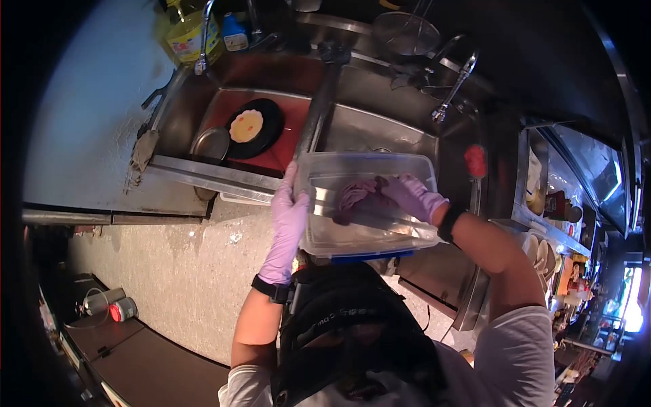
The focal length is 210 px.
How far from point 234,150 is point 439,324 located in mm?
1679

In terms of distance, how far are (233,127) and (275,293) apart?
663 mm

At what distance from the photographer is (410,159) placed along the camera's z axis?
0.458 metres

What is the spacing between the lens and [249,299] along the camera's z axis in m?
0.312

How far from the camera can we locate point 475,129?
24.19 inches

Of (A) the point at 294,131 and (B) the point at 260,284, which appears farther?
(A) the point at 294,131

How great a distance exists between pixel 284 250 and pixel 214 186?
0.291m

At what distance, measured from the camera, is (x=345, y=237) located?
42.87 inches

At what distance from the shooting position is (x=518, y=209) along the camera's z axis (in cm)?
46.0

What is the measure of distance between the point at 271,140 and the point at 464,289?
0.851 metres

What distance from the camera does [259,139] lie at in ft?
2.251

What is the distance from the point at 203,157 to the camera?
26.63 inches

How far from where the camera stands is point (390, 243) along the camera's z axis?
96.5 cm

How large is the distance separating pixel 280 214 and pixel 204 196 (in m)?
0.927

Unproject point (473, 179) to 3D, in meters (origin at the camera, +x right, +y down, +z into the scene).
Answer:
(0.433, -0.097, 0.578)

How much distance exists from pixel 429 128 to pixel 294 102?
574 mm

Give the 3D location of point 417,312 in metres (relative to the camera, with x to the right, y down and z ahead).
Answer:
(0.547, 0.734, 1.280)

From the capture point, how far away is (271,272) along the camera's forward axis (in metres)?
0.327

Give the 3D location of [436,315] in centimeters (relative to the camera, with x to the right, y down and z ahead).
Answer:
(71.5, 79.3, 129.4)
